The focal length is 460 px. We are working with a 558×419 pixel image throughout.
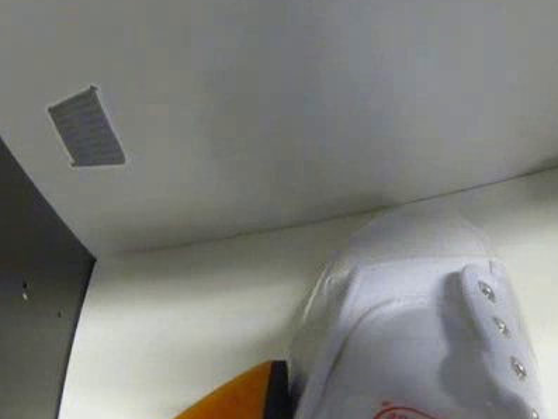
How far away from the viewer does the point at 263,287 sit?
0.735 feet

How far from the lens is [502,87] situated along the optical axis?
172mm

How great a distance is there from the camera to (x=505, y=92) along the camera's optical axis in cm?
17.3

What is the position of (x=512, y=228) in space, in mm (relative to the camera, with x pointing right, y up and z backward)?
(120, -14, -211)

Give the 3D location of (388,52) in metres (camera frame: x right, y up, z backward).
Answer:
(0.042, 0.067, -0.157)

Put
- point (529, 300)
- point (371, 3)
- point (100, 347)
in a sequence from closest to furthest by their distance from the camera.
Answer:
point (371, 3)
point (529, 300)
point (100, 347)

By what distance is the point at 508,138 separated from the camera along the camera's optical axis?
0.194 metres

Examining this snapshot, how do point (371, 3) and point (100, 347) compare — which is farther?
point (100, 347)

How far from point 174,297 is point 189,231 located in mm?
41

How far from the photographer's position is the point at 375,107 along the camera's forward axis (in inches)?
6.94

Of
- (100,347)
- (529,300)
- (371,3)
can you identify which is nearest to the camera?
(371,3)

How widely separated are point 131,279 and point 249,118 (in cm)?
13.2

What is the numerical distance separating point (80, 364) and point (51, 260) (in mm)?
64

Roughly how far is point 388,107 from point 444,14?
0.163 feet

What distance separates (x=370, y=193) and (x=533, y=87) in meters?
0.097

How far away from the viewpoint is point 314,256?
9.03 inches

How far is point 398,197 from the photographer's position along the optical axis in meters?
0.221

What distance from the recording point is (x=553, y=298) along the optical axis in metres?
0.177

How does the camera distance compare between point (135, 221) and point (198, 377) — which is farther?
point (135, 221)

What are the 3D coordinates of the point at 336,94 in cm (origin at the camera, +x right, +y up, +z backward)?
(2.3, 5.1, -17.1)

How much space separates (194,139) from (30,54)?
0.080m

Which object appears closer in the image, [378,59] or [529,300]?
[378,59]

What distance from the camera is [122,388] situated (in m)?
0.195
